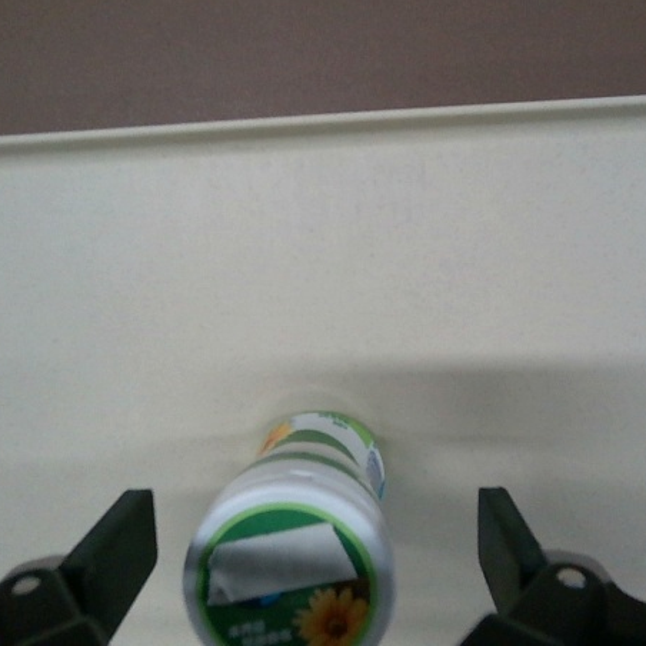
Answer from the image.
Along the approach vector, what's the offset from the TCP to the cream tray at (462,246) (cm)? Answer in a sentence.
The along-axis distance from the fingertips to the cream tray at (462,246) works out to 7.1 cm.
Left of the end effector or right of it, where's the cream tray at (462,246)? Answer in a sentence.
With the gripper as reference, the cream tray at (462,246) sits to the right.
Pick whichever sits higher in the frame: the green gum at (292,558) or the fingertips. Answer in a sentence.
The fingertips are higher in the frame.
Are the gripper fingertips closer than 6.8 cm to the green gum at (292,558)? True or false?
True
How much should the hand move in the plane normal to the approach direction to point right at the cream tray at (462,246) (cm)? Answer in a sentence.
The alignment correction needed for the cream tray at (462,246) in the tool frame is 5.2 cm right and 6.7 cm up.
